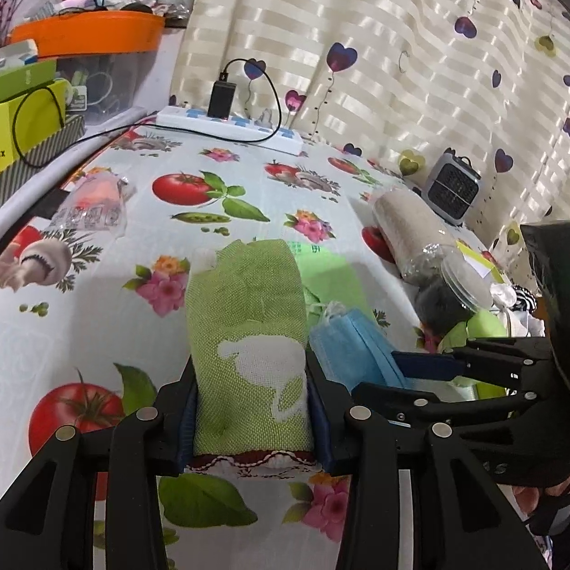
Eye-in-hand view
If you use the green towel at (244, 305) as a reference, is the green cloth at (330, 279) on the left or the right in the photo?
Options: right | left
right
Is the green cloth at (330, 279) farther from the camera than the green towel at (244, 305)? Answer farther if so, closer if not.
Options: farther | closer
farther
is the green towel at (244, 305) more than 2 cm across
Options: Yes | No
Yes
